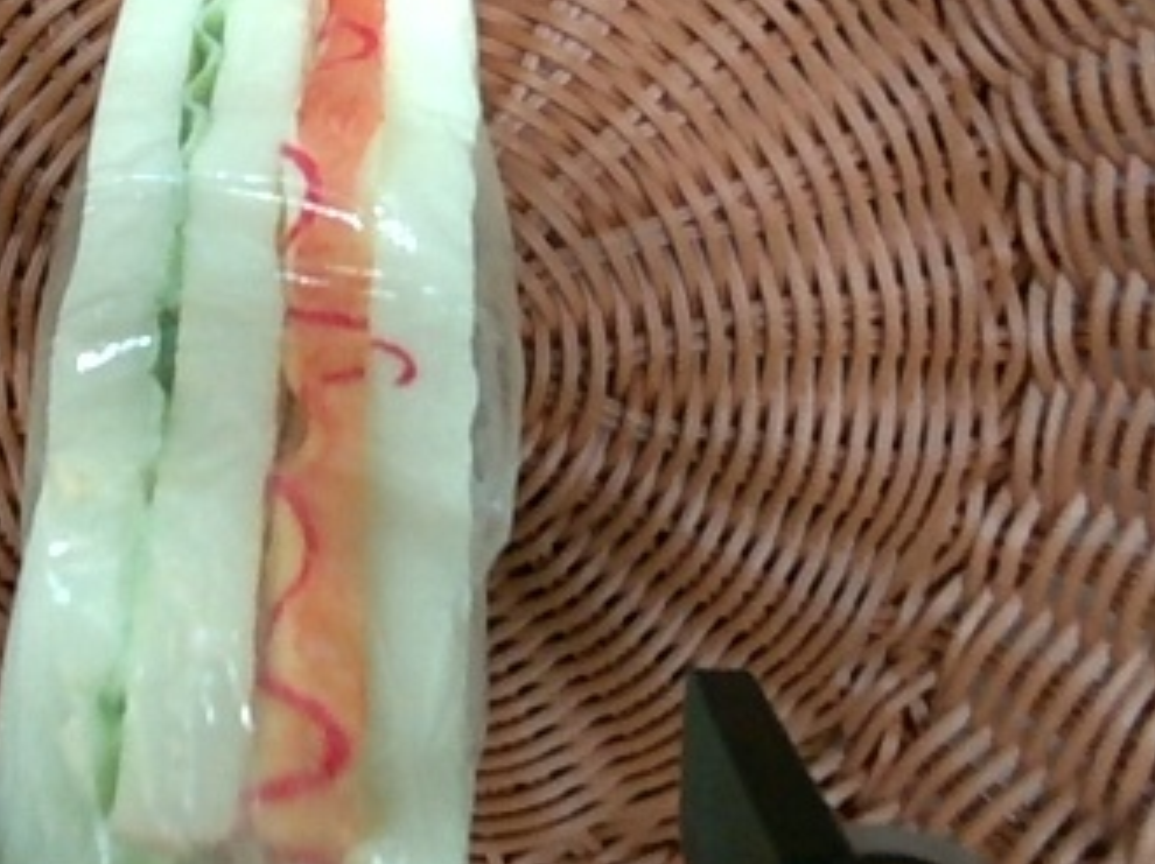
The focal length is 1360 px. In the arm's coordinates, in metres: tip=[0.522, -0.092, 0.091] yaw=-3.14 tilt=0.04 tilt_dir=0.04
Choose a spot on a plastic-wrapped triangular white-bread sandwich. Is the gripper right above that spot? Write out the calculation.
Plastic-wrapped triangular white-bread sandwich: at (264, 550)
Going straight down, the gripper lands at: (293, 690)
Gap right in the image ≈ 0.000 m
Gap up in the image ≈ 0.026 m
Image right, in the arm's axes = (cos(yaw), sin(yaw)) = (cos(-3.14), sin(-3.14)) = (-1.000, -0.002)
Image up, in the arm's axes = (-sin(yaw), cos(yaw)) = (0.002, -1.000)
Move = gap right × image right + gap up × image up = 0.000 × (-1.000, -0.002) + 0.026 × (0.002, -1.000) = (0.000, -0.026) m
New position = tip + move = (0.522, -0.092) + (0.000, -0.026) = (0.522, -0.118) m
Distance to move = √(0.000² + (-0.026)²) = 0.026 m
Lined up (within 0.02 m)? 0.026 ≥ 0.02, so no
